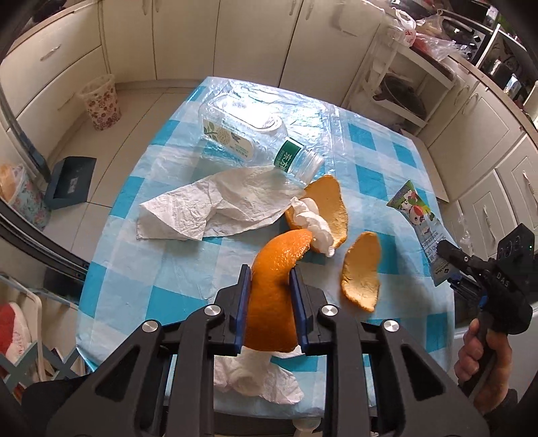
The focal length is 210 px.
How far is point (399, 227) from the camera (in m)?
0.26
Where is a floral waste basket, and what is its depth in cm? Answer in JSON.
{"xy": [107, 107], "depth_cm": 67.5}
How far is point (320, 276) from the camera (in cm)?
20.2
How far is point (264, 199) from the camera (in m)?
0.23
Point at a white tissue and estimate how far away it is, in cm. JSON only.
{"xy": [307, 217], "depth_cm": 17.8}
